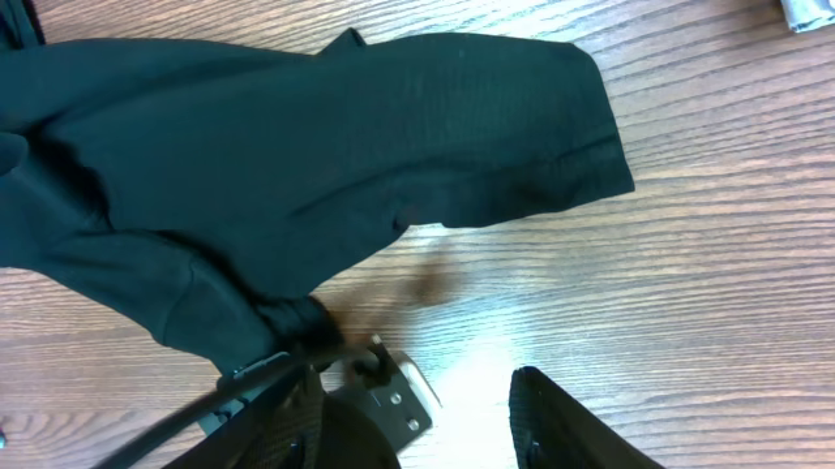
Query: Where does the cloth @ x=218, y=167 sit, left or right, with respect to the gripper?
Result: left
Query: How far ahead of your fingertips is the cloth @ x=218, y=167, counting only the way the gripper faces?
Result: 24.0 cm
